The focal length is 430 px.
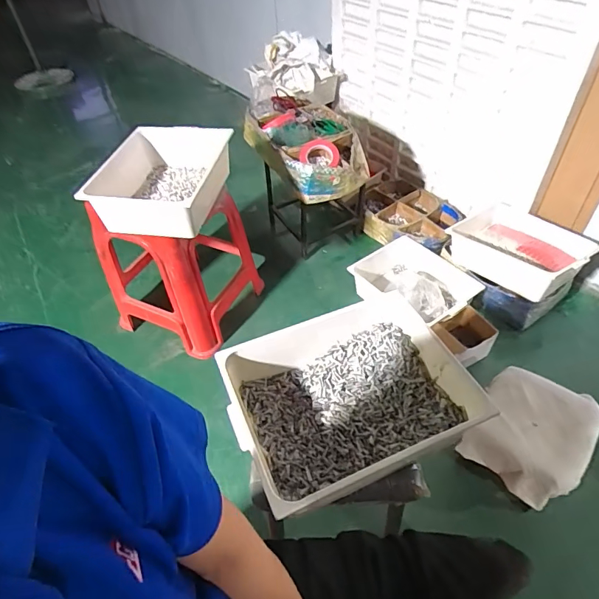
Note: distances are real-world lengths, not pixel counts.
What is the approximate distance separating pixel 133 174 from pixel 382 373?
0.89m

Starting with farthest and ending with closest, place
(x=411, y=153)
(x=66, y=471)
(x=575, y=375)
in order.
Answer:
(x=411, y=153)
(x=575, y=375)
(x=66, y=471)

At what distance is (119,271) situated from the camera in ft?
4.50

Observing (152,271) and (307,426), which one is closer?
(307,426)

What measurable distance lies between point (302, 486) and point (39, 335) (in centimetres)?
51.2

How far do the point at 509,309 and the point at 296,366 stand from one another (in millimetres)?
885

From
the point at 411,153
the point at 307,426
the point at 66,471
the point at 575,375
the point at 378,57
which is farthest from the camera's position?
the point at 411,153

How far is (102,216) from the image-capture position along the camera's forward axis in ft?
3.40

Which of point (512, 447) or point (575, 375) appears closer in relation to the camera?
point (512, 447)

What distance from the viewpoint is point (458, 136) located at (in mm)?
1674

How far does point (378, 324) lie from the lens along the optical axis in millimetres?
822

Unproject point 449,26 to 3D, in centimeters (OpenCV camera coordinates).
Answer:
(49.0, -88.9, 140.1)

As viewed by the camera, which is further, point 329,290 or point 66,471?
point 329,290

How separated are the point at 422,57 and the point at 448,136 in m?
0.33

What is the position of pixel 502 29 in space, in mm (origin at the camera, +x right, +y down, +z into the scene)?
(611, -811, 1291)

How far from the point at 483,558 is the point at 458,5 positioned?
58.95 inches

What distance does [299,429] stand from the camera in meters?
0.72

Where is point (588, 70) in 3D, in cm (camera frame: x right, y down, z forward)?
(78.6, -62.4, 116.9)

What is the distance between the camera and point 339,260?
69.13 inches

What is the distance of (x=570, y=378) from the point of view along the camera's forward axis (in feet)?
4.33

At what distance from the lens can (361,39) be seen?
68.02 inches

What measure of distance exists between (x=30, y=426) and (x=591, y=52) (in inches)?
58.49

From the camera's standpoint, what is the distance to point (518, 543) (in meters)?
0.98
